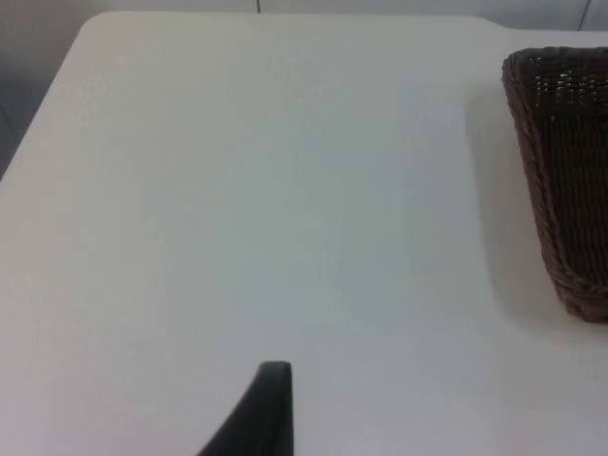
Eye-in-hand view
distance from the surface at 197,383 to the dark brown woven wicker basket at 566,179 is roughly 36cm
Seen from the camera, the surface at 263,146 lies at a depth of 59cm.
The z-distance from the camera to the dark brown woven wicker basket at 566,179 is 53cm.
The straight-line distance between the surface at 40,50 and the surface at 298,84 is 37cm.
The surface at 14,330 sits 46cm from the camera.
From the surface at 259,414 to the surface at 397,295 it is 36cm.
